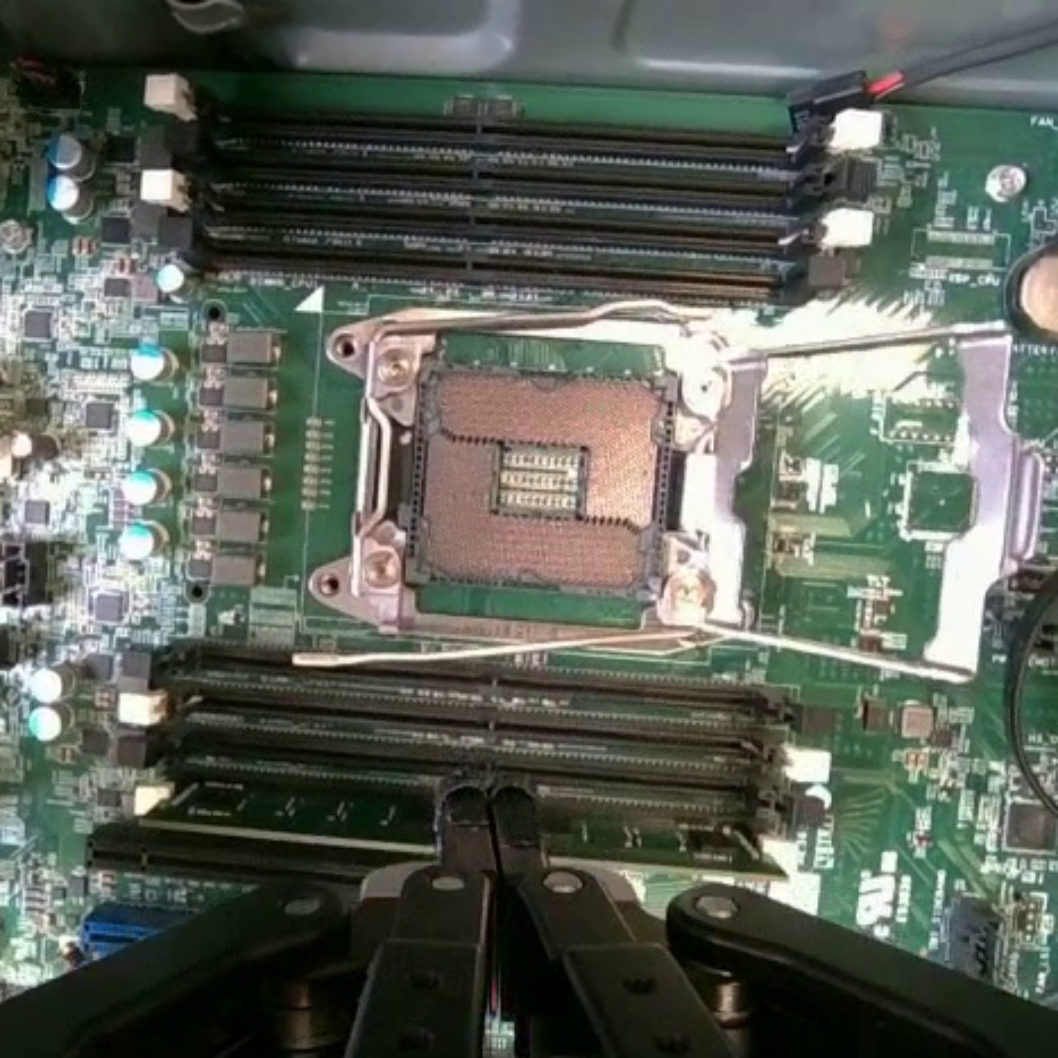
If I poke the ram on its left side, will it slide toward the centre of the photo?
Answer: yes
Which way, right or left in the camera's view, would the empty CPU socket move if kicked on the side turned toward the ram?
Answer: right
